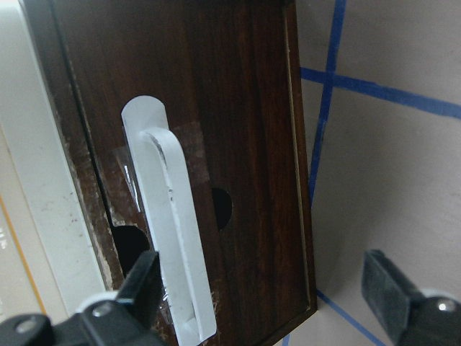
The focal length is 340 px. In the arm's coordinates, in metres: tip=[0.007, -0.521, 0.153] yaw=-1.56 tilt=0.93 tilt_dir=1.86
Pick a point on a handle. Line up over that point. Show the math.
Handle: pixel (157, 155)
Spot straight below the gripper: (425, 167)
Offset right in the picture ≈ -0.099 m
Offset up in the picture ≈ 0.021 m
Picture right, in the arm's axes = (cos(yaw), sin(yaw)) = (cos(-1.56), sin(-1.56)) = (0.011, -1.000)
Picture up, in the arm's axes = (-sin(yaw), cos(yaw)) = (1.000, 0.011)
Move = offset right × picture right + offset up × picture up = -0.099 × (0.011, -1.000) + 0.021 × (1.000, 0.011) = (0.020, 0.099) m
New position = tip + move = (0.007, -0.521) + (0.020, 0.099) = (0.027, -0.422) m
Distance to move = √(0.020² + 0.099²) = 0.101 m
Lined up before moving (within 0.02 m)? 0.101 ≥ 0.02, so no
